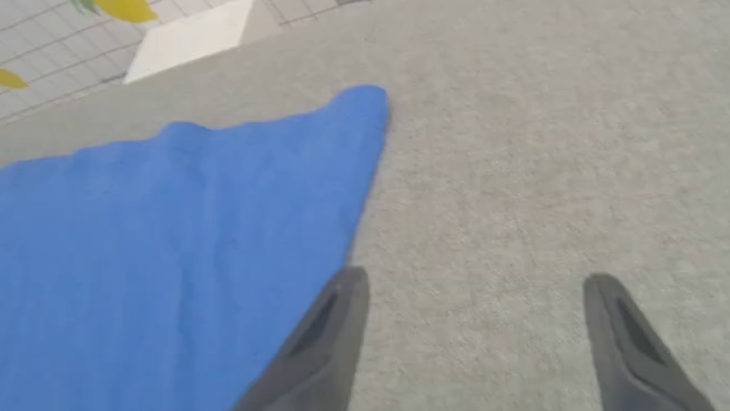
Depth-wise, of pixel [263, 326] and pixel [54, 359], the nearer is pixel [263, 326].
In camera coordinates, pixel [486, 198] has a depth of 8 inches.
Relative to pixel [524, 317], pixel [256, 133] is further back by 4 inches.
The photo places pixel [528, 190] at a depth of 8 inches.
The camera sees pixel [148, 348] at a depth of 9 inches.
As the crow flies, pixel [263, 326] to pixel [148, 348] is 2 inches.
